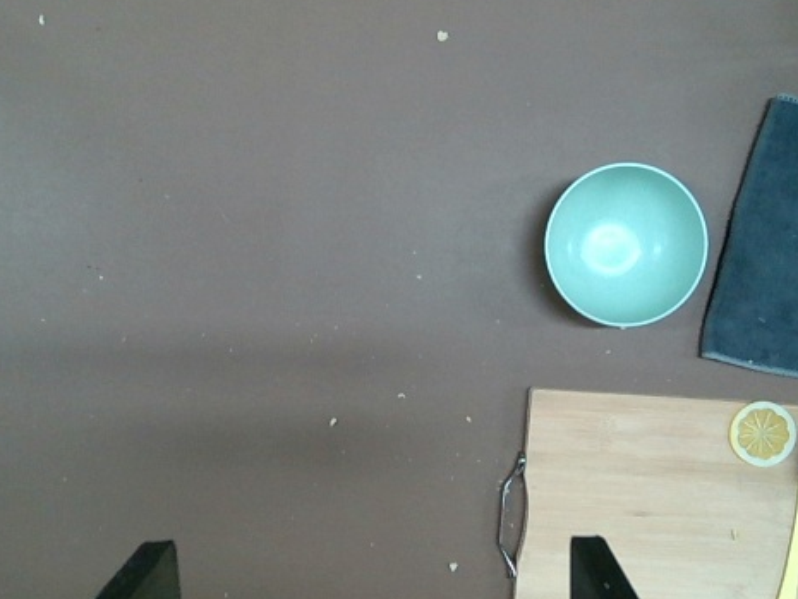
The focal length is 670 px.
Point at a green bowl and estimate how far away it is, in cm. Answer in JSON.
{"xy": [625, 248], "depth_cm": 58.1}
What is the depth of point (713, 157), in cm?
58.8
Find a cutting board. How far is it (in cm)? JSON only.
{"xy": [640, 471], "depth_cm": 59.0}
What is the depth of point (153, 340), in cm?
59.9
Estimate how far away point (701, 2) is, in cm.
58.1
